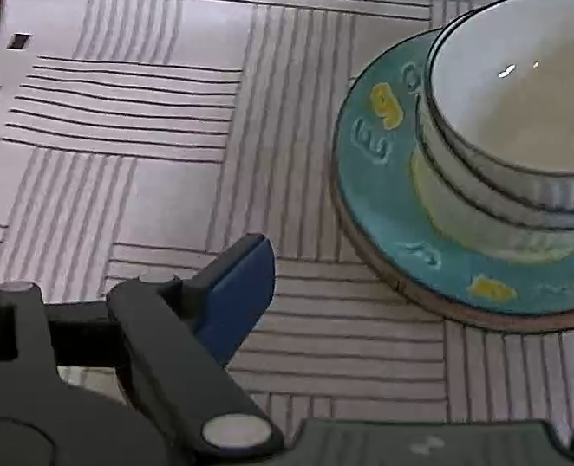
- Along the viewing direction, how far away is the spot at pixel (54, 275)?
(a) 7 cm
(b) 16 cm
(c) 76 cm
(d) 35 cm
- d
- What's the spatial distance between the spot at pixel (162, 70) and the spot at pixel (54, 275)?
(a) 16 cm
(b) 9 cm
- a
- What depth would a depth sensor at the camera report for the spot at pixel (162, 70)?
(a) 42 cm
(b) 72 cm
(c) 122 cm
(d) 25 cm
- a
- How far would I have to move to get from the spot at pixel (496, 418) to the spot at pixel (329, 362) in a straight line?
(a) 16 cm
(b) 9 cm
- b
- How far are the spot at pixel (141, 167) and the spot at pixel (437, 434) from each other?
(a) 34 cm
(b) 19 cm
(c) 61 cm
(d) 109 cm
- a
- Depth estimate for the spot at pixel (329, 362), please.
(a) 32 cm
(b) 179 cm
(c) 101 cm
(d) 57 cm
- a
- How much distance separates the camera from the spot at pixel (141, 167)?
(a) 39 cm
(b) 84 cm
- a
